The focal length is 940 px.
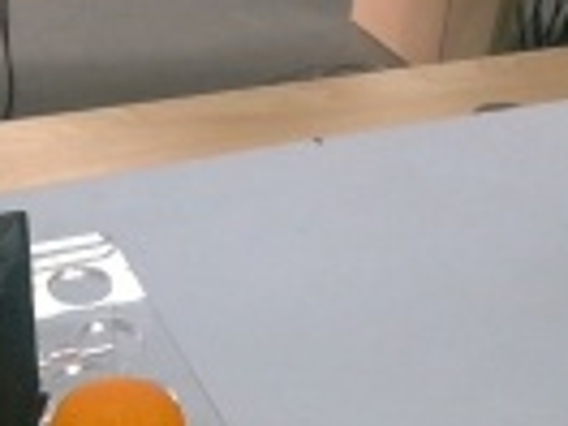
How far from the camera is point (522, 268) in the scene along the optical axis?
0.40 m

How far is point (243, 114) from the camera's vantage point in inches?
21.18

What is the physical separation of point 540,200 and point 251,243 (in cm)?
14.9

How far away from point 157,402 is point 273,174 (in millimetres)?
306

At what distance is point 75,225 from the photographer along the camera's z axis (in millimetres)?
394

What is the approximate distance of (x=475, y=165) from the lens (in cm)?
47.5

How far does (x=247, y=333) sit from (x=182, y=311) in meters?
0.03

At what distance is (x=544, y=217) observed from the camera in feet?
1.44

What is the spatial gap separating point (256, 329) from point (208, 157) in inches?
6.37

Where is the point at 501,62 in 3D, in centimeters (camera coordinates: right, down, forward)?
(14.4, -10.0, 64.1)

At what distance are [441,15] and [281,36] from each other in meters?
0.42

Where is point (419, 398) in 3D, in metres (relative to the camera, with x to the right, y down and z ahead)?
(0.047, 0.065, 0.328)

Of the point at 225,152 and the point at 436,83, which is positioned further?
the point at 436,83

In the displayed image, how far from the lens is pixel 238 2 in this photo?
250.3 cm

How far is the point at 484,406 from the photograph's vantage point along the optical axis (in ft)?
1.07

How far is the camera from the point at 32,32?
7.241 feet

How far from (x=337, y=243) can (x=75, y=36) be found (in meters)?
1.92

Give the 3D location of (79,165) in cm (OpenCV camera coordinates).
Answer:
(-10.4, -2.4, 46.9)

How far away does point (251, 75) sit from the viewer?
213.4 cm
